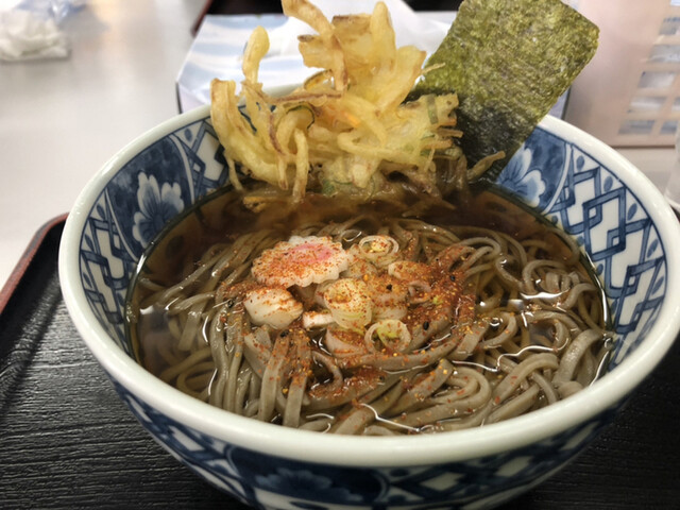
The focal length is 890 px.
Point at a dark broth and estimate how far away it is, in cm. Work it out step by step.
Position in the image: (319, 208)
Edges: (136, 272), (587, 259)
Span in the image = sqrt((587 - 136)^2 + (272 - 259)^2) = 451 px
Real span: about 14.5 cm
Distance from the camera = focal length * real span / span in the image = 890 * 14.5 / 451 = 28.6 cm
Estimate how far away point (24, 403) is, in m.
0.27
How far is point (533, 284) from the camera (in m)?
0.27
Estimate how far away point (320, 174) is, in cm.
29.9
